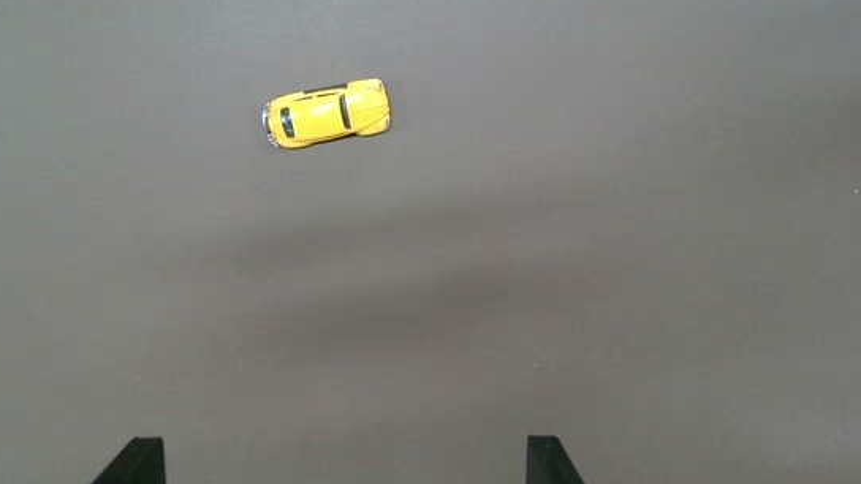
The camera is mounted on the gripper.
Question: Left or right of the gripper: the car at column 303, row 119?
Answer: Left.

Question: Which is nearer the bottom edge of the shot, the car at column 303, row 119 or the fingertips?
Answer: The fingertips.

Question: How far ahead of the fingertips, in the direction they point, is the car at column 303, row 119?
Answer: Approximately 366 millimetres.

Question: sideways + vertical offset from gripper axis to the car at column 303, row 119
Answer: Left by 61 millimetres, then up by 111 millimetres.

